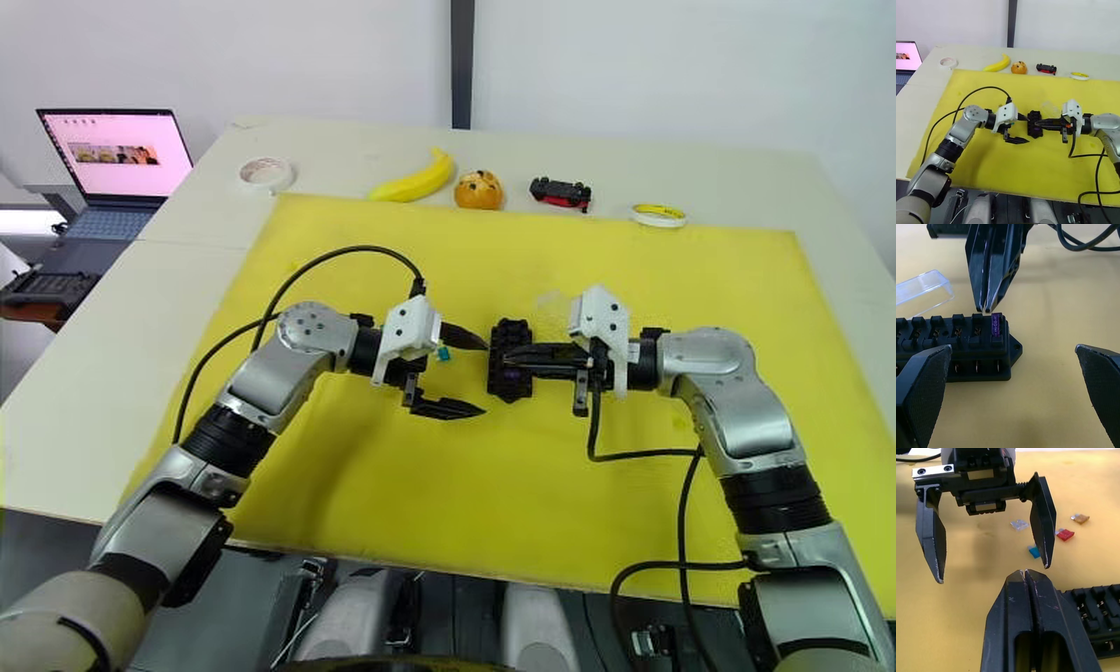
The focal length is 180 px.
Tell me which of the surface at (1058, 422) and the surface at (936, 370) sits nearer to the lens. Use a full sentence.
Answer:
Comparing the surface at (1058, 422) with the surface at (936, 370), the nearer to the camera is the surface at (936, 370).
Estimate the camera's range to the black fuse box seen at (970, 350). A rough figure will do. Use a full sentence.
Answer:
From the lens, the black fuse box seen at (970, 350) is about 5 in away.
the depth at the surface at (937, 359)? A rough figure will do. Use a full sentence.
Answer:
Relative to the camera, the surface at (937, 359) sits at a depth of 3 in.
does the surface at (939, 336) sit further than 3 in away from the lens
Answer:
yes
